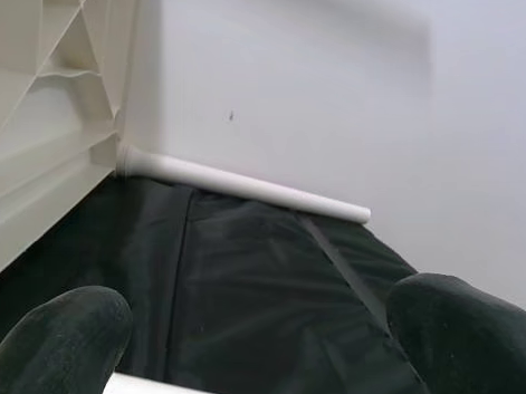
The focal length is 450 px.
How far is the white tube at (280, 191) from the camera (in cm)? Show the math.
Real size: about 35.2 cm
Endpoints: (119, 159), (369, 209)
Size in pixels = sqrt((369 - 119)^2 + (209 - 159)^2) = 255 px
Distance from the camera = focal length * real size / size in pixels = 450 * 35.2 / 255 = 62.1 cm
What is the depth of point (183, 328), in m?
0.293
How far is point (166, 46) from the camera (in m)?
0.589
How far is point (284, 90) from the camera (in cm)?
61.8
